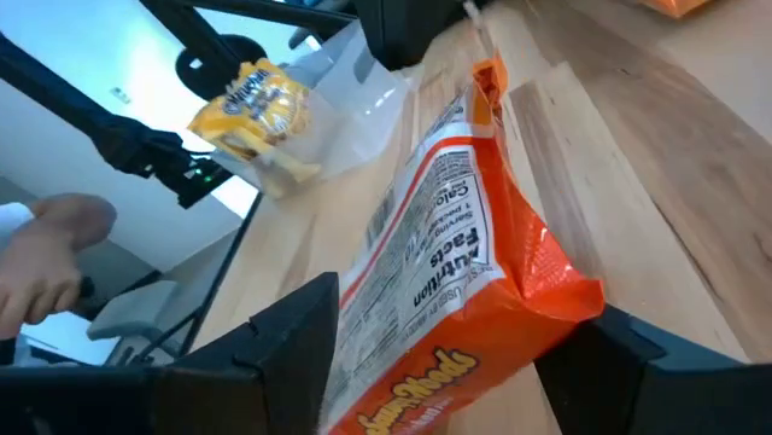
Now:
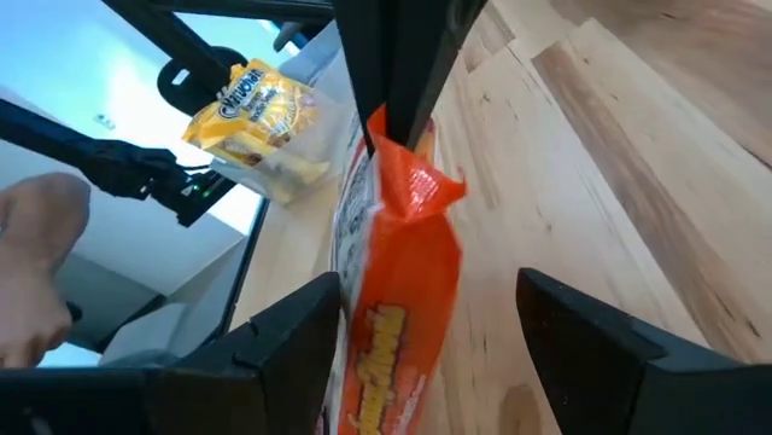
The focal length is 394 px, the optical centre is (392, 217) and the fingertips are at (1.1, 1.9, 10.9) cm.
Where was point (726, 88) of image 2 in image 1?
[653, 147]
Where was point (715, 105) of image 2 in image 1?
[642, 161]
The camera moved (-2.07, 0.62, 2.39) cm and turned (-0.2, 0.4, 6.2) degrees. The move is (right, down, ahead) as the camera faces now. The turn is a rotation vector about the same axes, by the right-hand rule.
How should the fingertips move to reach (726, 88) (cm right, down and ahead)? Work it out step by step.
Same point in image 1: (653, 147)
Lens distortion: small
Corrected for the turn = (653, 147) rotated by (0.2, -0.4, -6.2) degrees = (640, 118)
Parallax in x = 640 - 726 = -86 px
Pixels from centre = 640 - 392 = 248 px
Depth = (focal length * move right - pixels from centre * move ahead) / parallax = (394 * (-2.07) - 248 * 2.39) / (-86) = (-815.58 - 592.72) / (-86) = -1408.3 / (-86) = 16.4 cm
Right of the camera: about 14.1 cm
Down from the camera: about -5.4 cm
From the fingertips = (right, down, depth) - fingertips = (14.1, -5.4, 16.4) - (1.1, 1.9, 10.9) = (13.0, -7.3, 5.5) cm
Is that point where the fingertips would close? no
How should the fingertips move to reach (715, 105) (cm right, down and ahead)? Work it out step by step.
Same point in image 1: (642, 161)
Lens distortion: small
Corrected for the turn = (642, 161) rotated by (0.2, -0.4, -6.2) degrees = (631, 133)
Parallax in x = 631 - 715 = -84 px
Pixels from centre = 631 - 392 = 239 px
Depth = (focal length * move right - pixels from centre * move ahead) / parallax = (394 * (-2.07) - 239 * 2.39) / (-84) = (-815.58 - 571.21) / (-84) = -1386.79 / (-84) = 16.5 cm
Right of the camera: about 13.7 cm
Down from the camera: about -4.7 cm
From the fingertips = (right, down, depth) - fingertips = (13.7, -4.7, 16.5) - (1.1, 1.9, 10.9) = (12.6, -6.6, 5.6) cm
Is that point where the fingertips would close? no
